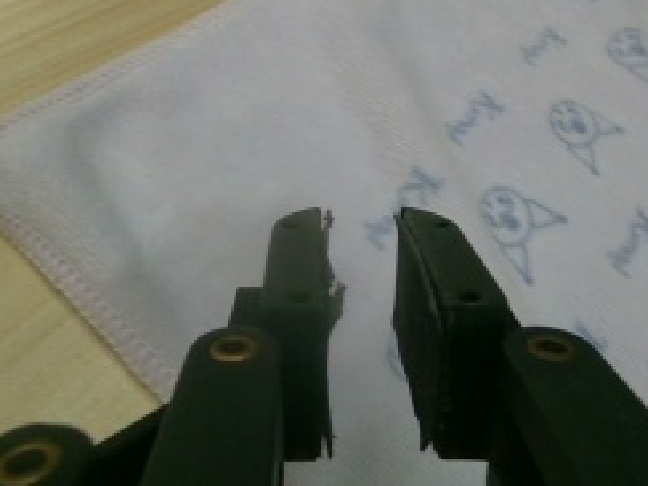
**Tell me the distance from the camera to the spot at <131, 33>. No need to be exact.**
It's roughly 0.17 m from the lens.

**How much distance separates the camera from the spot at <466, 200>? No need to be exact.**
0.17 m, roughly.

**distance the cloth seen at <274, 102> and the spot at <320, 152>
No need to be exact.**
0.02 m

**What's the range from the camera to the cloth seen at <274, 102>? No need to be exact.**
0.16 m, roughly.

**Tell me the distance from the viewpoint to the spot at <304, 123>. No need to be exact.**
0.16 m from the camera.

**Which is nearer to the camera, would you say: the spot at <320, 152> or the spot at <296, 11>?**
The spot at <320, 152> is closer.

